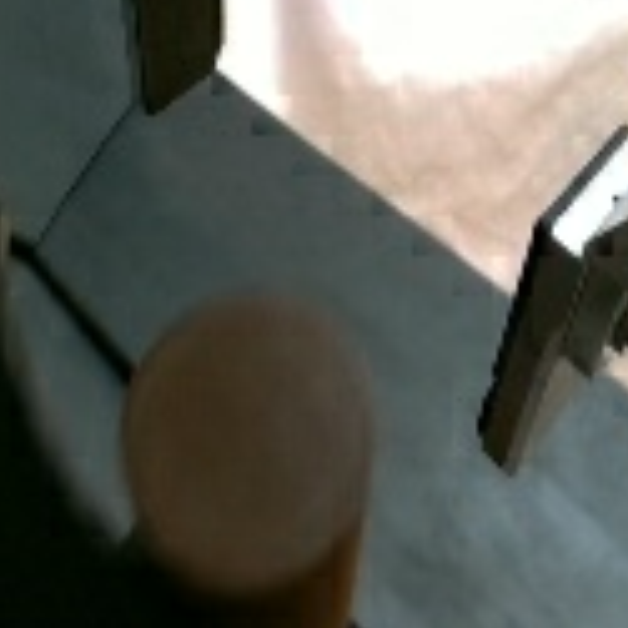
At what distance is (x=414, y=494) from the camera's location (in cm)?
38.1

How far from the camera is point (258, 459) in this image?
119 millimetres

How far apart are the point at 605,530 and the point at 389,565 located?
107 millimetres

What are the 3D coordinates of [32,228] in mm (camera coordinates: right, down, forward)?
(-171, -39, 475)

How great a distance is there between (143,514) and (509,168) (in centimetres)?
52.0

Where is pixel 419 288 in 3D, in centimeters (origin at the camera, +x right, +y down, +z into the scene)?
(6.2, -1.1, 47.2)

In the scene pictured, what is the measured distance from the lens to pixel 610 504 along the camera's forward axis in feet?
1.27

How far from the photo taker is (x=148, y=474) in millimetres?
117

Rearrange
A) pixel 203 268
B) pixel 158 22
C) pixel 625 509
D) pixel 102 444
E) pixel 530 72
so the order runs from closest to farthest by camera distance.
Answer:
pixel 158 22 < pixel 102 444 < pixel 625 509 < pixel 203 268 < pixel 530 72

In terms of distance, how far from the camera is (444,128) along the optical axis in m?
0.62

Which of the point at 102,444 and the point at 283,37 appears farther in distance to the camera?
the point at 283,37

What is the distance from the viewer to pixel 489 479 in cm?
39.0

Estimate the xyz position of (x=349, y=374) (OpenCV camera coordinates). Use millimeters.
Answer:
(6, 7, 127)

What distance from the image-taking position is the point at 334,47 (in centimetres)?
67.6

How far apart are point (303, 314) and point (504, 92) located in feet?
1.66

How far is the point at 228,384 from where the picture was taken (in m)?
0.12

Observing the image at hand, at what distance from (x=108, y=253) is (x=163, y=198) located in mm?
53

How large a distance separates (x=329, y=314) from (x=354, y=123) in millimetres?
233

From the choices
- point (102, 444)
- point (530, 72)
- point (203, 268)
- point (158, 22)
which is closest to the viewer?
point (158, 22)

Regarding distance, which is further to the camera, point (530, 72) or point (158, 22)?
point (530, 72)

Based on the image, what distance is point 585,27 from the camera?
0.58 meters

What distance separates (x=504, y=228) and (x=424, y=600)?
300 mm

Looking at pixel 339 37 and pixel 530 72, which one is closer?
pixel 530 72
